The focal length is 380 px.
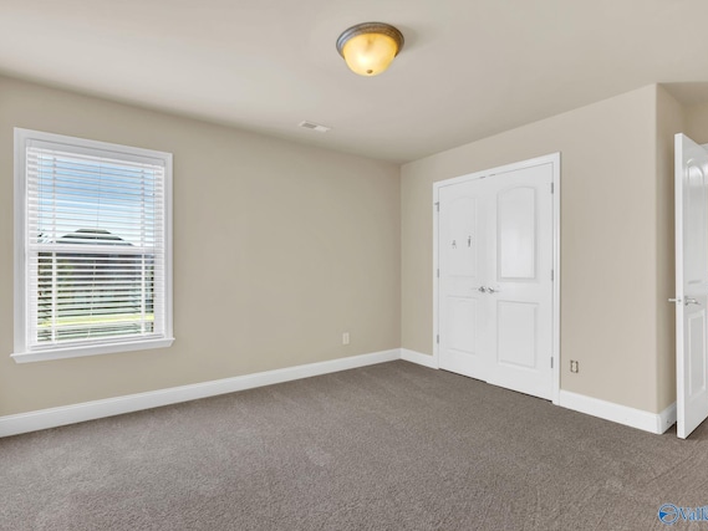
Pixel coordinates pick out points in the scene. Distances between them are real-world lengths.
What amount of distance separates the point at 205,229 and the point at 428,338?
2.84 metres

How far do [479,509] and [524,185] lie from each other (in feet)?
9.23

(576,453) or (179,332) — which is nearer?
(576,453)

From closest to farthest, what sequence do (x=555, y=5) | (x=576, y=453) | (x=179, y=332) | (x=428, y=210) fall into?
(x=555, y=5), (x=576, y=453), (x=179, y=332), (x=428, y=210)

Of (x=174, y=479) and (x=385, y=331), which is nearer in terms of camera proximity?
(x=174, y=479)

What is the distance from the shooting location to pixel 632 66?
2629 millimetres

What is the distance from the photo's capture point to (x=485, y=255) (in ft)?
13.3

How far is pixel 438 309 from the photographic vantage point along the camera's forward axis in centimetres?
456

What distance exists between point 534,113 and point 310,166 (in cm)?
220

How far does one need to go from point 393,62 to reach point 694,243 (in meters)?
2.64

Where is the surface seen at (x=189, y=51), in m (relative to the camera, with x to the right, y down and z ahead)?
(-1.02, -1.32, 2.32)

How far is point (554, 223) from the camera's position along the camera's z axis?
3.48m

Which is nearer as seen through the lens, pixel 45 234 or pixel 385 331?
pixel 45 234

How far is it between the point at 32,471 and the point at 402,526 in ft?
7.03

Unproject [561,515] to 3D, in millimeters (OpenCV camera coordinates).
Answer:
(1005, 1215, 1918)

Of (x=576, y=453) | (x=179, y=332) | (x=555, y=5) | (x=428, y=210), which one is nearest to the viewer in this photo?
(x=555, y=5)

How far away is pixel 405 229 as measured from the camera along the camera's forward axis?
16.4 feet

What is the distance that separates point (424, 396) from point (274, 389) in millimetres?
1440

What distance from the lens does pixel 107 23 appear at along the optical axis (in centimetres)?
204

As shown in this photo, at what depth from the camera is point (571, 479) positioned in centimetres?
223

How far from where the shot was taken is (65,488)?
203cm

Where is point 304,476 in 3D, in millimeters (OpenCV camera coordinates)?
(-289, 1218, 2204)

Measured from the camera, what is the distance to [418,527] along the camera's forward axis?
1794 millimetres
